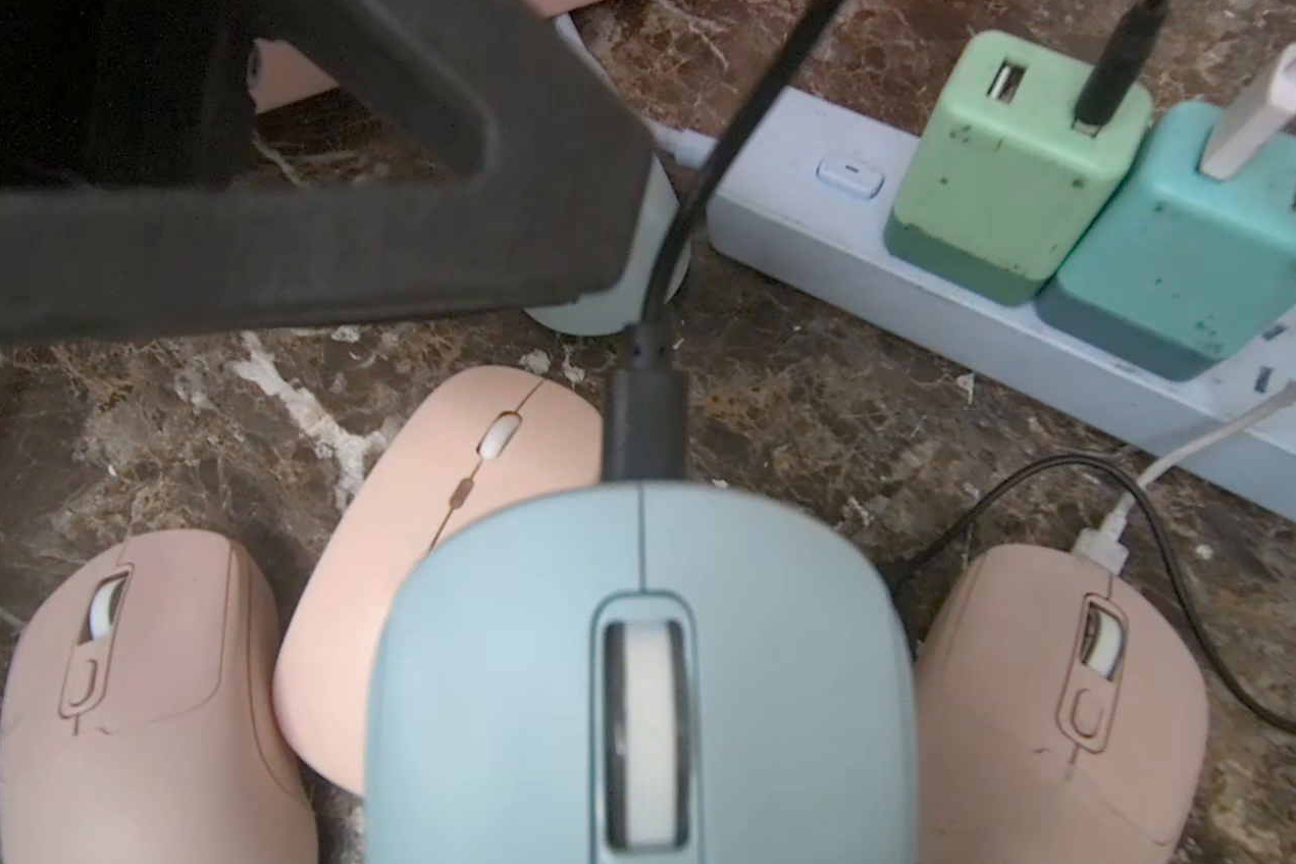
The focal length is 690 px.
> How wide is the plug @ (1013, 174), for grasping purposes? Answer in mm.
About 39 millimeters.
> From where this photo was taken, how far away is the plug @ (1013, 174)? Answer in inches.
The plug @ (1013, 174) sits about 5.8 inches away.
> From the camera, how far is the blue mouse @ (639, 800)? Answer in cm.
Looks like 6.0 centimeters.
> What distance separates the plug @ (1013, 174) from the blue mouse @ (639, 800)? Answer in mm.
148 millimeters or so.
